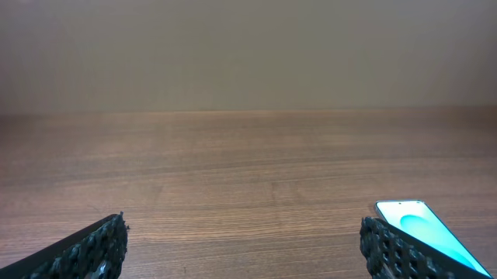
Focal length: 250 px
- State the lateral offset of the phone at (408,214) with respect to the gripper tips.
1: left 8.1 inches 2: right 8.1 inches
- 2
- Estimate depth: the phone at (408,214).
1: 2.2 inches 2: 12.7 inches 3: 3.9 inches 4: 7.1 inches
- 2
